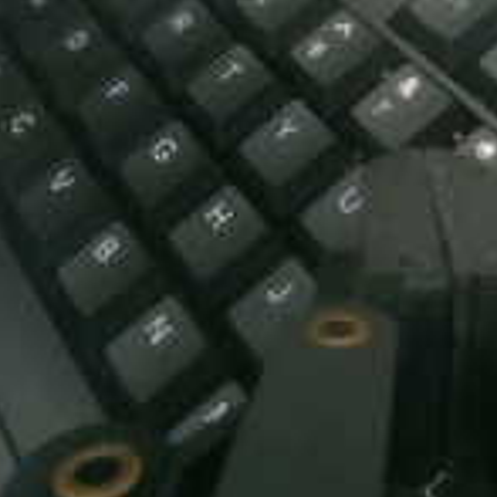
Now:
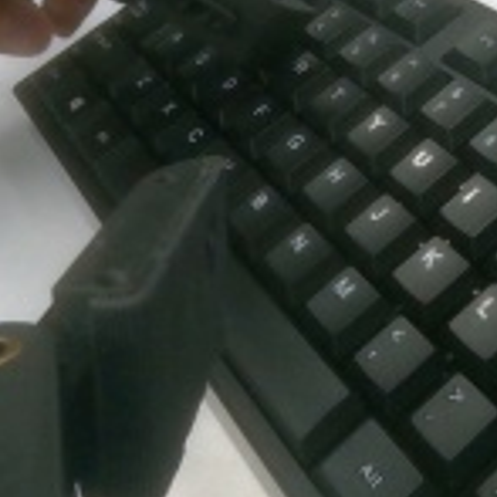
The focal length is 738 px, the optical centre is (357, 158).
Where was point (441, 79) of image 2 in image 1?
[387, 59]
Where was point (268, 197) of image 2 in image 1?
[119, 243]
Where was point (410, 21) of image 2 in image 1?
out of view
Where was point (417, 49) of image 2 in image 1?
[354, 1]
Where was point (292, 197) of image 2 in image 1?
[158, 239]
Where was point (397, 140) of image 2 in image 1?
[315, 161]
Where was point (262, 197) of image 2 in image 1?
[109, 243]
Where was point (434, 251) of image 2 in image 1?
hidden
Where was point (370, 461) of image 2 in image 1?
out of view
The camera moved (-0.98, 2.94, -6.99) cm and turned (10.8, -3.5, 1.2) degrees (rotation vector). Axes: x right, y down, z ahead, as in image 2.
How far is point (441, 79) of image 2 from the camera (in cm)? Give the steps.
Match in image 1: (387, 59)
Lens distortion: small
Without the rotation = (387, 59) rotated by (-10.8, 3.5, -1.2) degrees = (431, 198)
Parallax in y = 198 - 79 = 119 px
Pixels from centre = 198 - 158 = 40 px
Depth = (focal length * move down - pixels from centre * move ahead) / parallax = (738 * 2.94 - 40 * (-6.99)) / 119 = (2169.72 - (-279.6)) / 119 = 2449.32 / 119 = 20.6 cm
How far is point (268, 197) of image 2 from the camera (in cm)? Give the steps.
Match in image 1: (119, 243)
Lens distortion: small
Without the rotation = (119, 243) rotated by (-10.8, 3.5, -1.2) degrees = (163, 391)
Parallax in y = 391 - 197 = 194 px
Pixels from centre = 391 - 158 = 233 px
Depth = (focal length * move down - pixels from centre * move ahead) / parallax = (738 * 2.94 - 233 * (-6.99)) / 194 = (2169.72 - (-1628.67)) / 194 = 3798.39 / 194 = 19.6 cm
